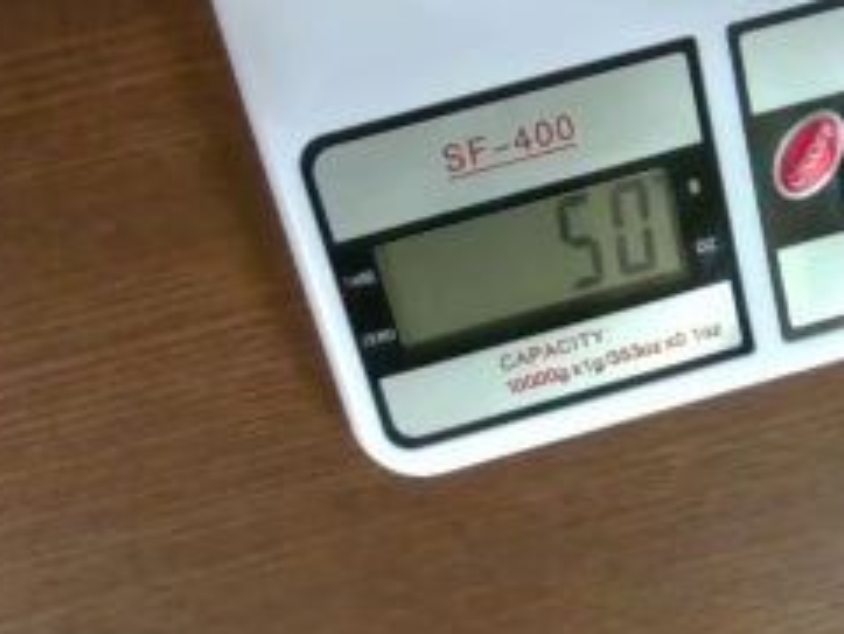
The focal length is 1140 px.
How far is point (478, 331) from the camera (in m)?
0.199
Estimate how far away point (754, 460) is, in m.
0.228
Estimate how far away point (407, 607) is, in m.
0.227
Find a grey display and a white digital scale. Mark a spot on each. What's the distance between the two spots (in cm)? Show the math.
Grey display: pixel (551, 250), depth ≈ 19.6 cm
White digital scale: pixel (691, 85), depth ≈ 19.0 cm
Gap across the image ≈ 3.5 cm
Depth gap = 19.6 − 19.0 = 0.6 cm
Total distance = √(gap across the image² + depth gap²) = √(3.5² + 0.6²) = 3.6 cm
